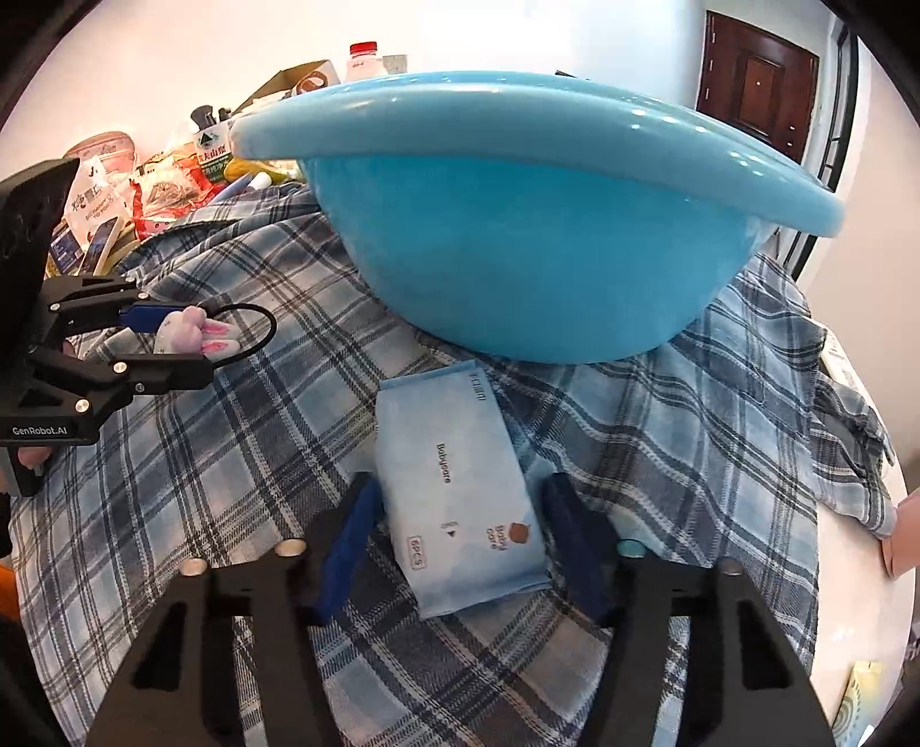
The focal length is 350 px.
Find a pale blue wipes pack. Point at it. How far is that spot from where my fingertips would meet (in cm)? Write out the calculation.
Where the fingertips would meet: at (463, 485), depth: about 12.9 cm
Pale blue wipes pack: at (460, 495), depth: about 10.4 cm
Forward = object depth - fingertip depth = 10.4 - 12.9 = -2.5 cm
Right of the fingertips: about -0.1 cm
Down from the fingertips: about -0.4 cm
Distance = sqrt(forward^2 + right^2 + down^2) = sqrt((-2.5)^2 + (-0.1)^2 + (-0.4)^2) = 2.5 cm
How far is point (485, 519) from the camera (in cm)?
9.8
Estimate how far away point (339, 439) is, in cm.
13.9
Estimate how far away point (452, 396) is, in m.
0.126
